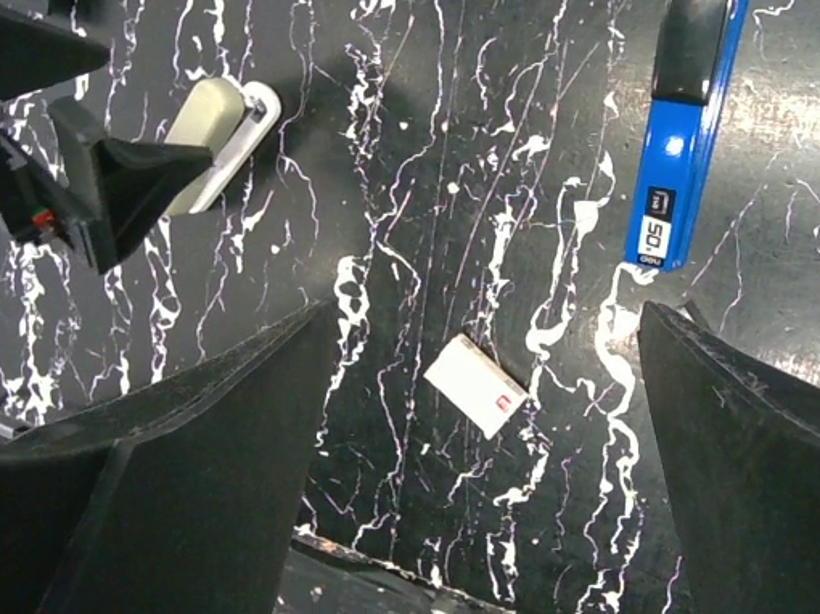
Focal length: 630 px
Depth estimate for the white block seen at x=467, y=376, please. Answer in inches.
The white block seen at x=467, y=376 sits about 14.3 in away.
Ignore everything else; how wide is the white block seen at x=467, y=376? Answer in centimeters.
I'd put it at 3.3 cm.
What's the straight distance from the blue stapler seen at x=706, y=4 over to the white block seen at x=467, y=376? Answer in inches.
It comes to 9.0 in.
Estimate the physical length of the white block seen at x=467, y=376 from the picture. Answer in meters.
Approximately 0.054 m.
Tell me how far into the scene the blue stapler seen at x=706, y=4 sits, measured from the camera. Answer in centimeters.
About 26.3 cm.
